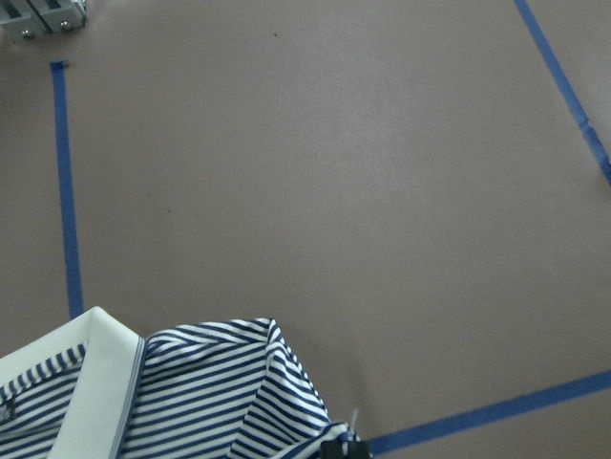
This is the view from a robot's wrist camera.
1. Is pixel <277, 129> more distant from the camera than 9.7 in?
yes
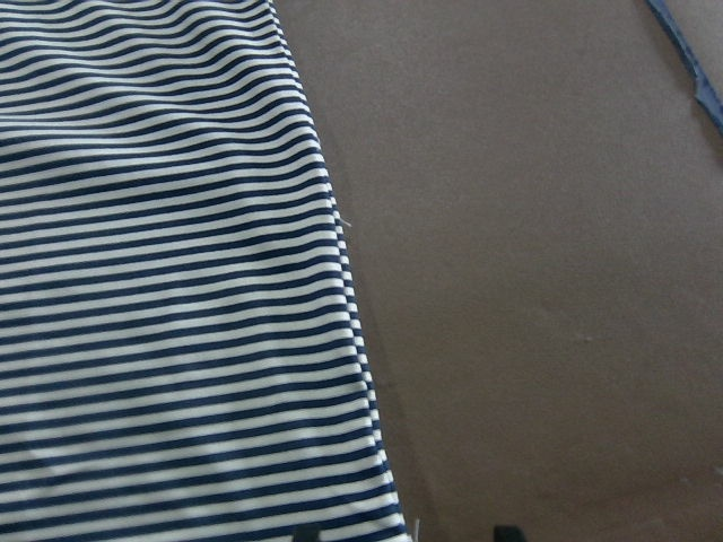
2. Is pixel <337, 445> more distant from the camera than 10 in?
no
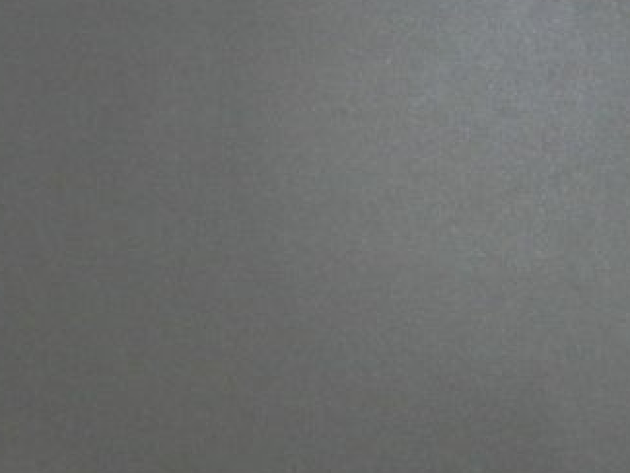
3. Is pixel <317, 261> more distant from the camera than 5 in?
yes
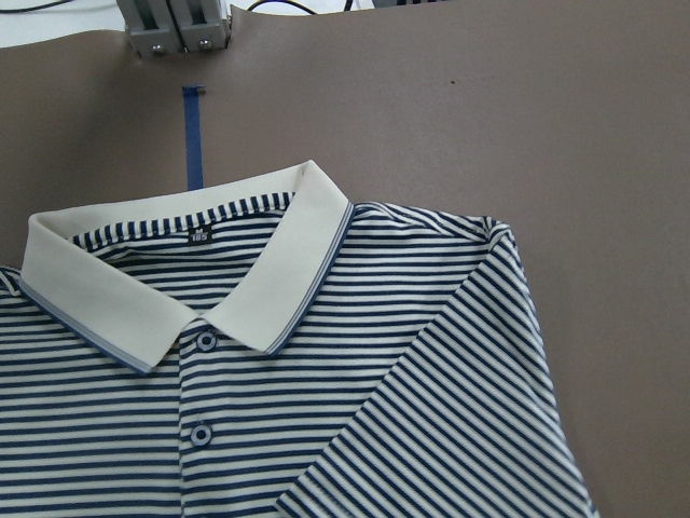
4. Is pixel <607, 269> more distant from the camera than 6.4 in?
yes
